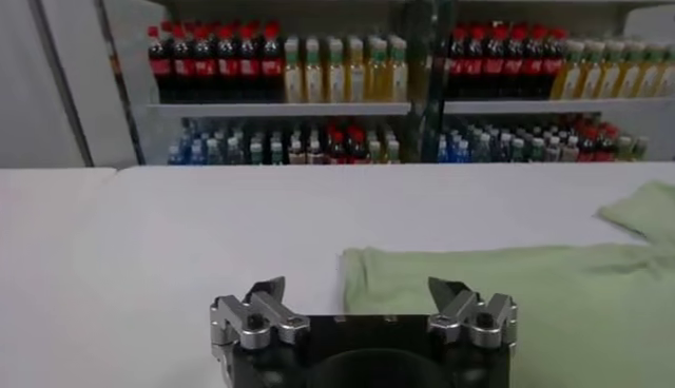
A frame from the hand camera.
### Give me the direct distance from the point at (408, 235) to the point at (247, 250). Measure in inches.
about 7.0 inches

### Of the point at (324, 46) and the point at (247, 250), which is a longer way from the camera?
the point at (324, 46)

### Where along the depth axis is the point at (272, 110), counting from the camera in inches?
about 45.9 inches

### Distance, the point at (193, 180) to the point at (272, 110) in inches?
about 28.7 inches

### Camera distance of the point at (527, 30) in inches?
about 48.0 inches

### Guess how far the point at (408, 214) is from the lens. Measure in inches.
about 16.8 inches

### 7 inches — is the point at (408, 235) closer than that to the camera?
nope

